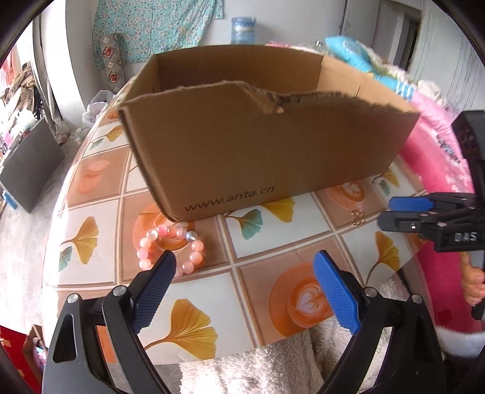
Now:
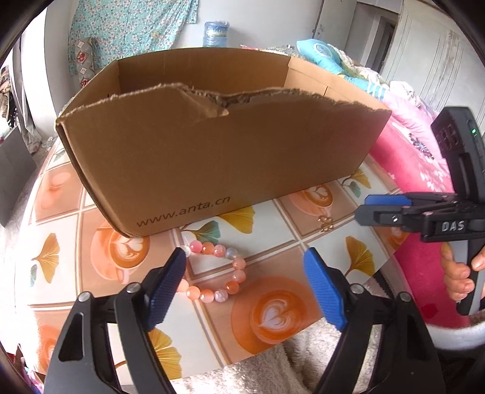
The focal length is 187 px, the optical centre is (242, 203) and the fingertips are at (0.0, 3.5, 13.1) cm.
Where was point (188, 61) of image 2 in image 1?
[225, 58]
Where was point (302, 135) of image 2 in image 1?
[342, 133]
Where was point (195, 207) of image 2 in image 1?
[242, 195]
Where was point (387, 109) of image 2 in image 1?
[416, 112]
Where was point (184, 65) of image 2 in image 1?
[221, 61]
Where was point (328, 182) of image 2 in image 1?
[360, 179]
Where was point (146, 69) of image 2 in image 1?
[184, 64]
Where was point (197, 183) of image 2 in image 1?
[247, 172]
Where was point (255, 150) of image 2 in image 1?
[301, 145]
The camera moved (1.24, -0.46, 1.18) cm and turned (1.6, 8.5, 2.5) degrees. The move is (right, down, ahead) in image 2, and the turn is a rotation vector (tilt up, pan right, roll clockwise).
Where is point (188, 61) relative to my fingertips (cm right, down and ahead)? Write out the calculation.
Same point in image 1: (225, 58)
Lens distortion: too large to triangulate
Depth by eye ≈ 20.3 cm
Right of the camera ≈ -7.9 cm
Down from the camera ≈ -20.7 cm
Offset = (right, down, depth) - fingertips = (-7.9, -20.7, 20.3) - (0.0, 3.5, 13.1) = (-7.9, -24.2, 7.2) cm
Is that point where the fingertips would close? no
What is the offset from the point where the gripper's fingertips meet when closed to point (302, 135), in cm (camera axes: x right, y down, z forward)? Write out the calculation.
Same point in image 1: (342, 133)
Lens distortion: too large to triangulate
Depth by eye ≈ 12.0 cm
Right of the camera ≈ 4.2 cm
Down from the camera ≈ -4.8 cm
Offset = (right, down, depth) - fingertips = (4.2, -4.8, 12.0) - (0.0, 3.5, 13.1) = (4.2, -8.3, -1.1) cm
Is that point where the fingertips would close? no
